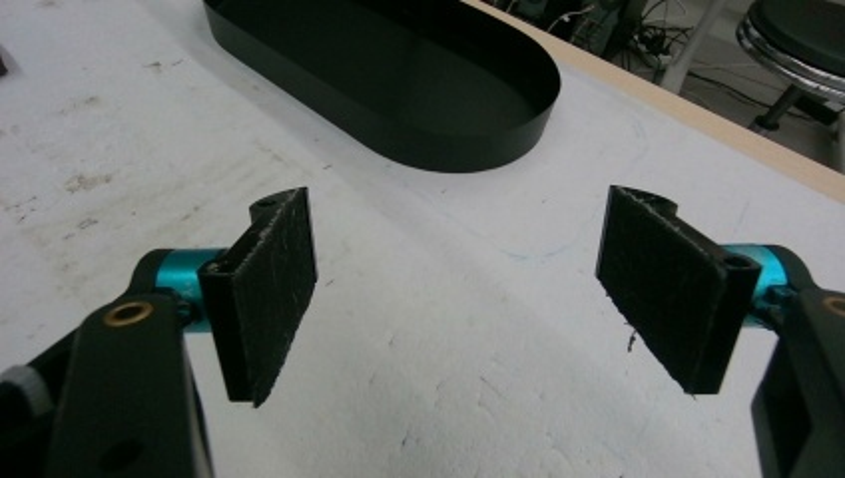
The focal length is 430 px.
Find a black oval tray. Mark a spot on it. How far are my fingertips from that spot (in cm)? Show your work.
Where the fingertips would meet: pixel (456, 263), depth ≈ 11.2 cm
Black oval tray: pixel (429, 80), depth ≈ 32.4 cm
Ahead = object depth - fingertip depth = 32.4 - 11.2 = 21.2 cm
Right of the fingertips ≈ -0.3 cm
Down from the fingertips ≈ -12.5 cm
Distance = sqrt(ahead^2 + right^2 + down^2) = sqrt(21.2^2 + (-0.3)^2 + (-12.5)^2) = 24.6 cm
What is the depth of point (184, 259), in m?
0.083
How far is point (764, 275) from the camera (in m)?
0.080
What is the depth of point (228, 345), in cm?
7.4
